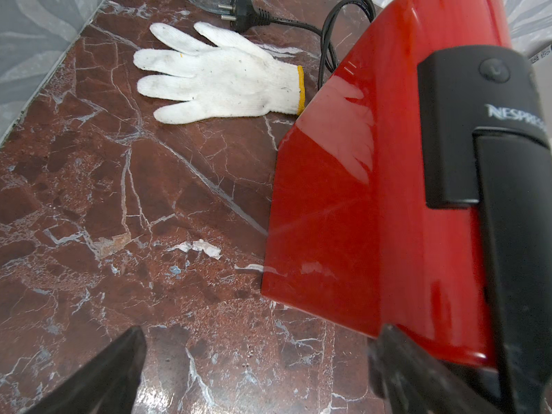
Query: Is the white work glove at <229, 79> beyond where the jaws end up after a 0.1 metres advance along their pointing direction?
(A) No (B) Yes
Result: B
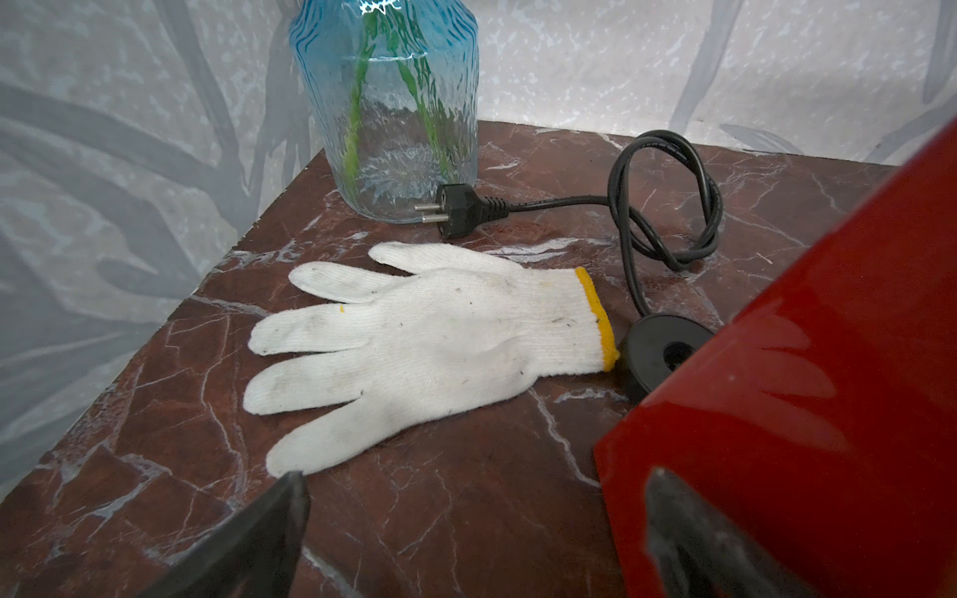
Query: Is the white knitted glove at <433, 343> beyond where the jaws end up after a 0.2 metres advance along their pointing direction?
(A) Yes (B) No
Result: B
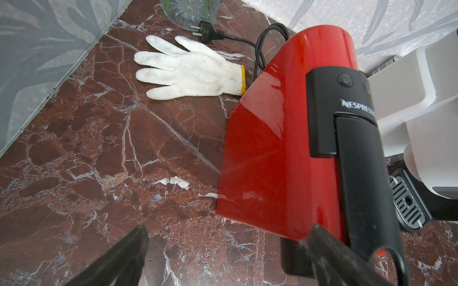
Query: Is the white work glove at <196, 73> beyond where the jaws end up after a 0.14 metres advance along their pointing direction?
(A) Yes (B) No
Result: A
